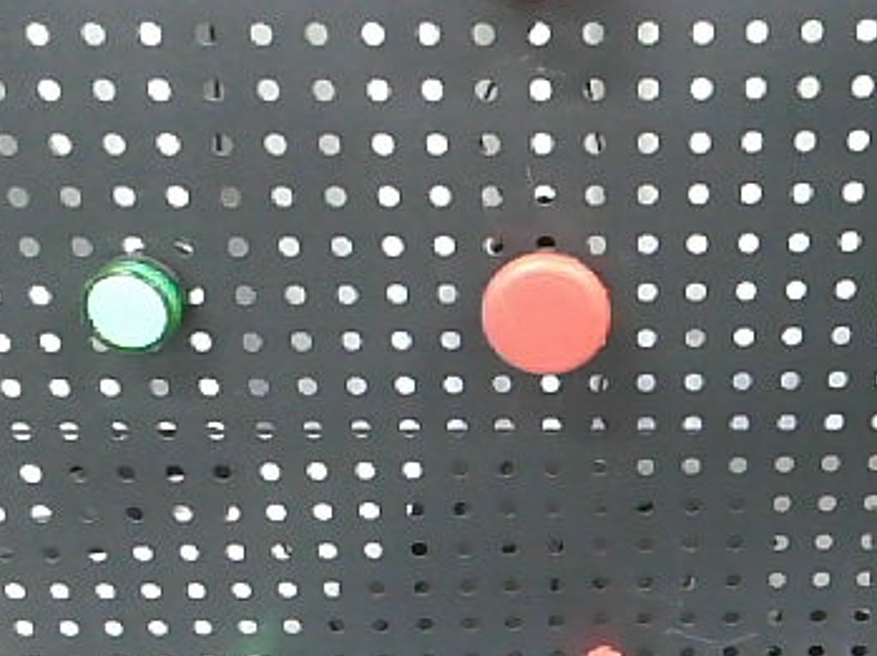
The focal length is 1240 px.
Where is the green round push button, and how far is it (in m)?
(131, 305), 0.378 m
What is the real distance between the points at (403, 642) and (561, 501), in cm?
8.1
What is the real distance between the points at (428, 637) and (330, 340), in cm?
11.7
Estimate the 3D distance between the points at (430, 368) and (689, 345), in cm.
8.4
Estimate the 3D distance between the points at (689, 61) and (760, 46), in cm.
2.1
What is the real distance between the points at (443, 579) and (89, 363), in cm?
13.7
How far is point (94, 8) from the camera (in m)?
0.35
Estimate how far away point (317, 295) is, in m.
0.39
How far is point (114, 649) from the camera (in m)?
0.45
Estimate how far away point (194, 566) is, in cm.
43.5
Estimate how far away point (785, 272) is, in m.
0.39
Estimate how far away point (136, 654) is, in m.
0.45
